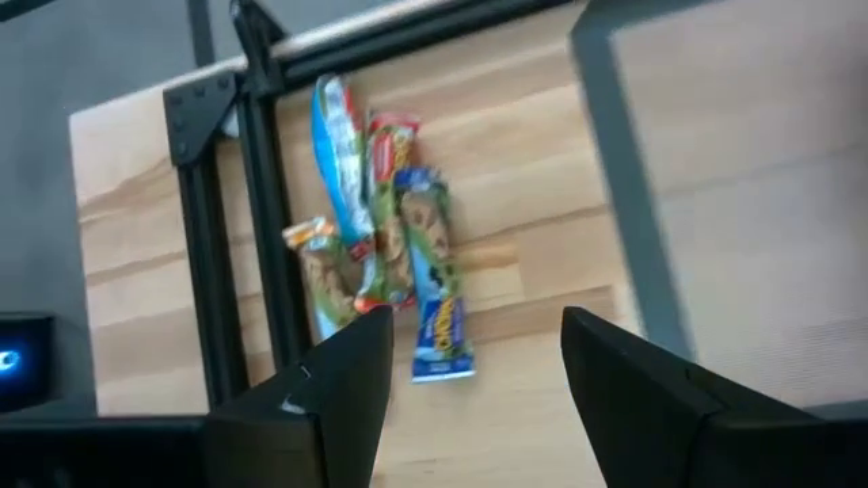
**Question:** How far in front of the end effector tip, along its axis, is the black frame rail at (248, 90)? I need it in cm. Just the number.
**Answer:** 23.2

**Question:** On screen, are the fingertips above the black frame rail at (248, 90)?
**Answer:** no

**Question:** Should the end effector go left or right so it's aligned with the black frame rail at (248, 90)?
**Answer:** left

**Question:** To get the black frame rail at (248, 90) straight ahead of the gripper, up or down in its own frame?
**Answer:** up

